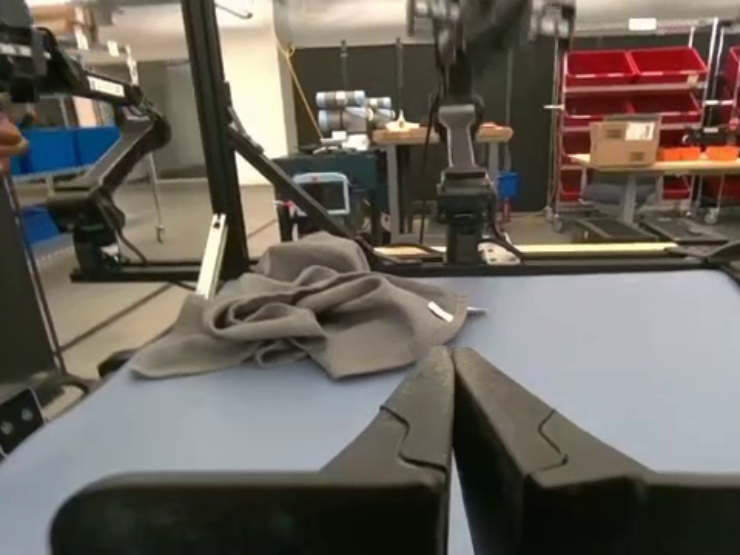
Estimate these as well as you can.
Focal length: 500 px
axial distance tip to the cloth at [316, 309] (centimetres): 40.3
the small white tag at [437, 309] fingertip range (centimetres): 44.3
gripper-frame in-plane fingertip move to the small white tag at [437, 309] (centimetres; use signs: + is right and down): 2.6, 16.8
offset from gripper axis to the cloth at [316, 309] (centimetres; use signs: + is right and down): -10.5, 16.6
